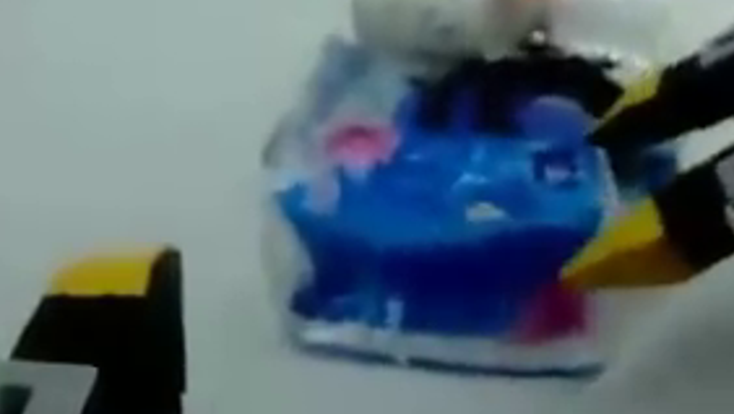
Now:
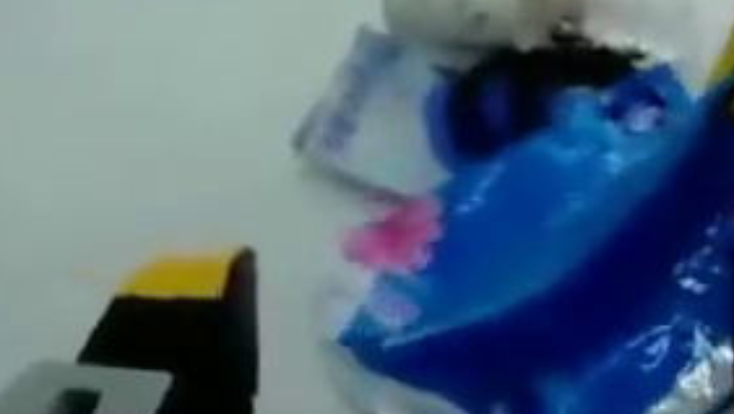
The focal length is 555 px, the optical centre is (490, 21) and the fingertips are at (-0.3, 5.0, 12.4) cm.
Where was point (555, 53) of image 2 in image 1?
[525, 62]
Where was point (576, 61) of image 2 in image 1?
[547, 70]
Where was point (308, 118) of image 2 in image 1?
[276, 130]
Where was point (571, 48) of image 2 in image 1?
[542, 57]
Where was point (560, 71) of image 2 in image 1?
[531, 80]
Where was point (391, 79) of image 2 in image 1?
[360, 89]
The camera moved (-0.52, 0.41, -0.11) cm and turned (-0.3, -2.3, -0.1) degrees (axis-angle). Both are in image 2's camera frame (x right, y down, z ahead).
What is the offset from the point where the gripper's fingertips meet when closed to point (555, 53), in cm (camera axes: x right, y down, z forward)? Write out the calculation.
Same point in image 1: (525, 62)
Lens distortion: small
With the camera's turn undone = (525, 62) rotated by (0.3, 2.3, 0.1) degrees = (547, 59)
Parallax in x = 547 - 555 = -8 px, too small to triangulate
Depth ≈ 32.5 cm
Right of the camera = (x - centre x) × depth / focal length = (555 - 490) × 32.5 / 555 = 3.8 cm
Down from the camera = (y - centre y) × depth / focal length = (53 - 21) × 32.5 / 555 = 1.9 cm
Offset = (right, down, depth) - fingertips = (3.8, 1.9, 32.5) - (-0.3, 5.0, 12.4) = (4.1, -3.1, 20.1) cm
Would the fingertips close on that exact spot? no
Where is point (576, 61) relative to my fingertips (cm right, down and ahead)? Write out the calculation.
Same point in image 1: (547, 70)
Lens distortion: small
With the camera's turn undone = (547, 70) rotated by (0.3, 2.3, 0.1) degrees = (570, 67)
Parallax in x = 570 - 576 = -6 px, too small to triangulate
Depth ≈ 32.2 cm
Right of the camera = (x - centre x) × depth / focal length = (576 - 490) × 32.2 / 555 = 5.0 cm
Down from the camera = (y - centre y) × depth / focal length = (61 - 21) × 32.2 / 555 = 2.3 cm
Offset = (right, down, depth) - fingertips = (5.0, 2.3, 32.2) - (-0.3, 5.0, 12.4) = (5.3, -2.7, 19.8) cm
Would the fingertips close on that exact spot? no
